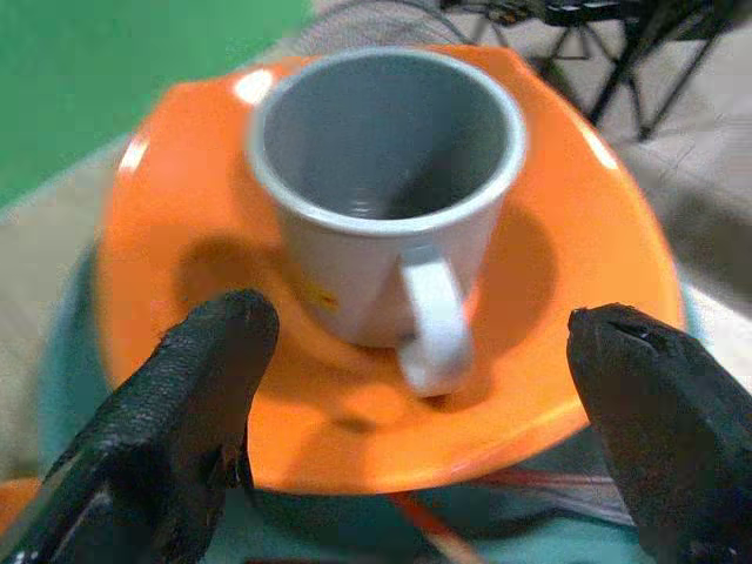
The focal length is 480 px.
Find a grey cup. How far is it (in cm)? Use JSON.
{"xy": [389, 201], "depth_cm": 20.2}
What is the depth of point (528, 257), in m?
0.191
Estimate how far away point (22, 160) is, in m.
0.245
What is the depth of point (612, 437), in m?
0.086
